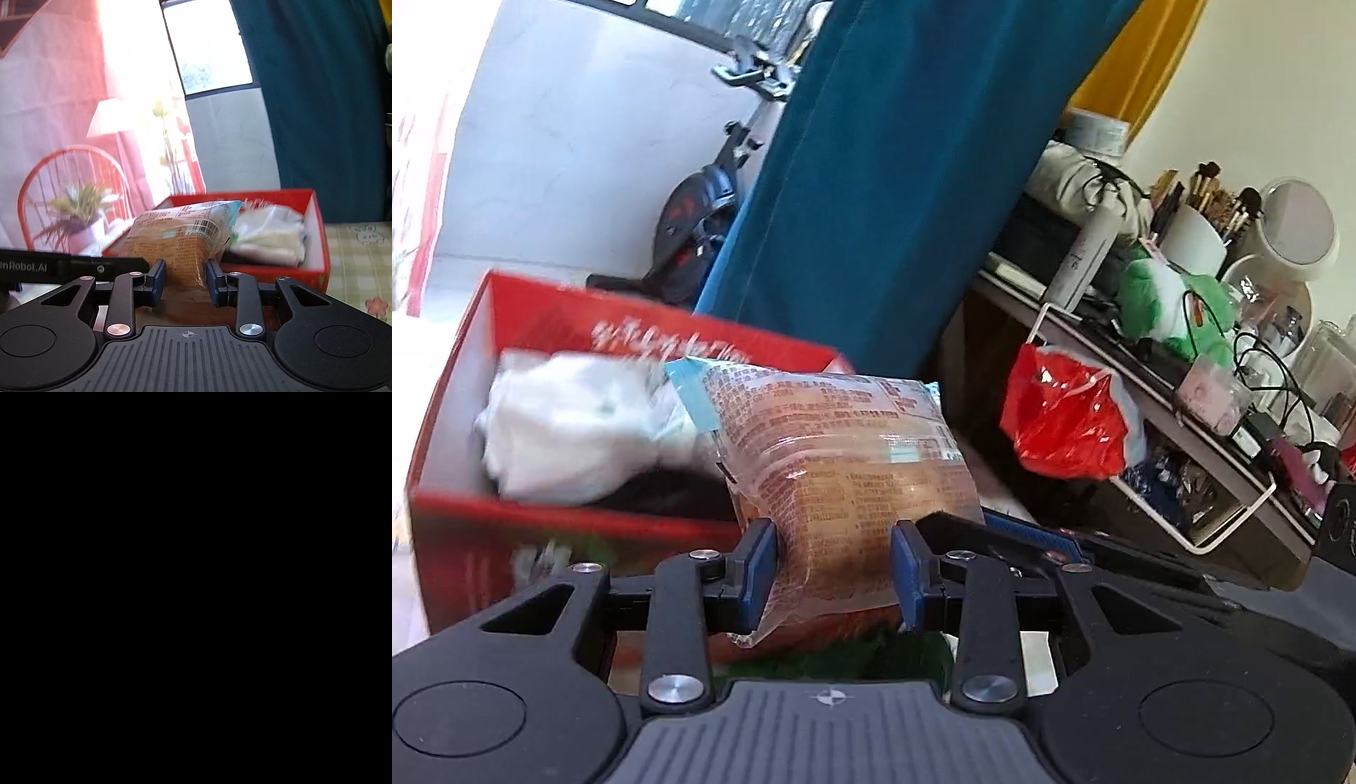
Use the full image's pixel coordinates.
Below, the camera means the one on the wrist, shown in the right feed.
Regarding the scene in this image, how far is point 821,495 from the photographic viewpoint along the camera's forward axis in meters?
0.15

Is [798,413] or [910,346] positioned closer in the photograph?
[798,413]

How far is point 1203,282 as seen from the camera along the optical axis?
2.251 feet

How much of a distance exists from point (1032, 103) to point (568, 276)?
1795 millimetres

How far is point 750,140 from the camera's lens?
1.52 meters

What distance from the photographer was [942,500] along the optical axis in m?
0.17

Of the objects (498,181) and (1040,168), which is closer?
(1040,168)

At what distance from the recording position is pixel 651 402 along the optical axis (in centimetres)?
34.6

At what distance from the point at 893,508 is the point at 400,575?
0.29 metres

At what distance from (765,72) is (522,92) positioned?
86.9 cm

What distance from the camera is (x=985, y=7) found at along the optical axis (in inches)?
17.27

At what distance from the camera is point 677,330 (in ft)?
1.28

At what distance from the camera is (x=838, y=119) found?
19.03 inches

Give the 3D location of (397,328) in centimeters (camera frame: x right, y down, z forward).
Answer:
(-46.5, -6.8, 36.7)

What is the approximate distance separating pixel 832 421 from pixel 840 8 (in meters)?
0.47

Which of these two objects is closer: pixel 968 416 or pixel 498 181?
pixel 968 416

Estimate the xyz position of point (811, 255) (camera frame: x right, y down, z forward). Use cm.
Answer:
(-6.6, -14.6, 55.5)
